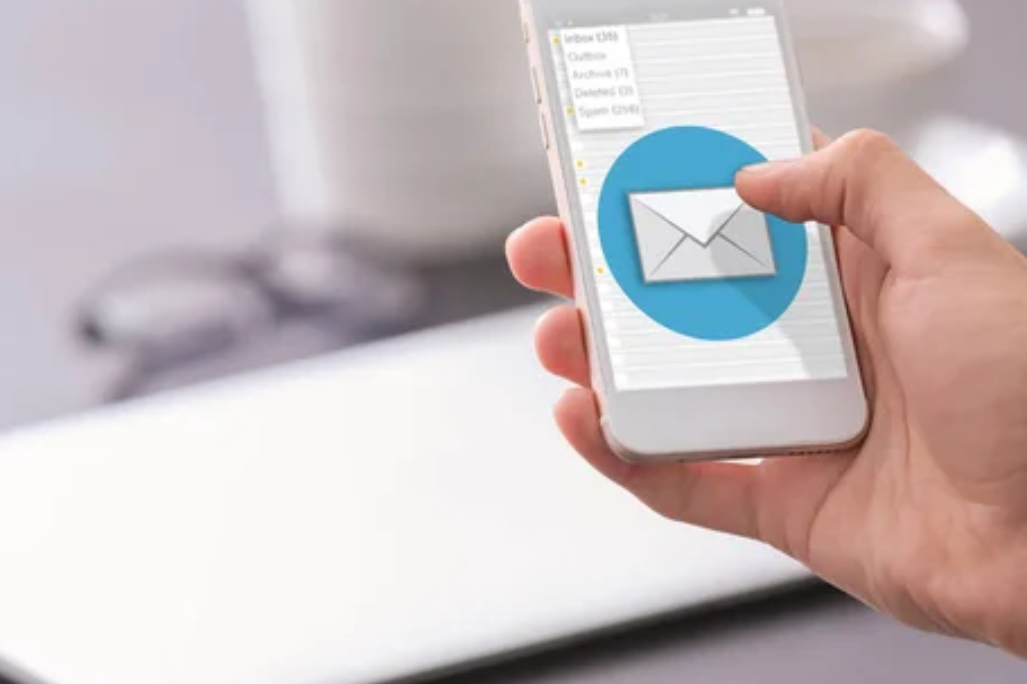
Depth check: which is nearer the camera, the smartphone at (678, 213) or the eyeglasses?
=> smartphone
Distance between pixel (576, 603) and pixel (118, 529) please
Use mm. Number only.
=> 147
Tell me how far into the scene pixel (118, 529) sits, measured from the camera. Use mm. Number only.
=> 1071
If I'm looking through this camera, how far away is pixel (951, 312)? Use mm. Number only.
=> 933
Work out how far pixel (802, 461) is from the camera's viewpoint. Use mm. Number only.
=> 980
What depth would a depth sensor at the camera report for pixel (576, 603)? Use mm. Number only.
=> 1025
